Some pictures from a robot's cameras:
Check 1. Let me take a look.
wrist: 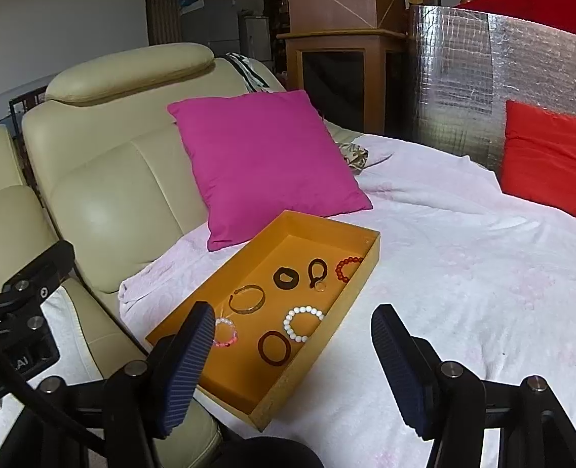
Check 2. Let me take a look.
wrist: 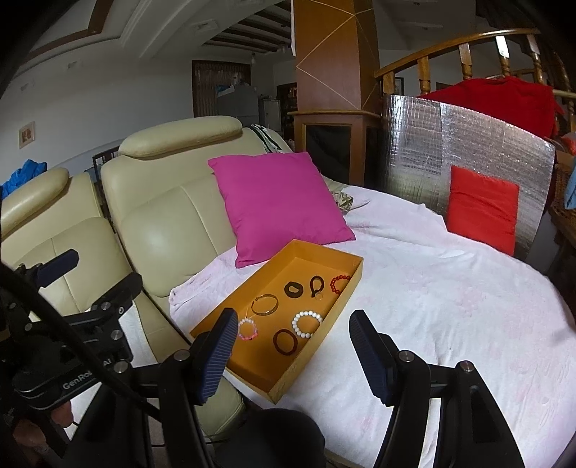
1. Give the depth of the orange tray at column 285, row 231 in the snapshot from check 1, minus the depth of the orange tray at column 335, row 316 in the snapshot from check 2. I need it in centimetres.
20.3
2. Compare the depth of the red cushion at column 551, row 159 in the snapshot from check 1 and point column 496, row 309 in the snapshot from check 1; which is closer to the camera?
point column 496, row 309 in the snapshot from check 1
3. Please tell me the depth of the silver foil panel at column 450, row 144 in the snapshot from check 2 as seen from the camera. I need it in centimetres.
79.9
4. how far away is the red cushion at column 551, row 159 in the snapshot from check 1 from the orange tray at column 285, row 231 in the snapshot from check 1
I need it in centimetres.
90.0
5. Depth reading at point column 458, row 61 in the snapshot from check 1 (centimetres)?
90.6
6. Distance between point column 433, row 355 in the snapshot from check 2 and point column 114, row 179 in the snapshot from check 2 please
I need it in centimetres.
97.7
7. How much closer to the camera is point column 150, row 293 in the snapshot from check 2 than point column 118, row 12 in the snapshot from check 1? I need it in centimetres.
233.9
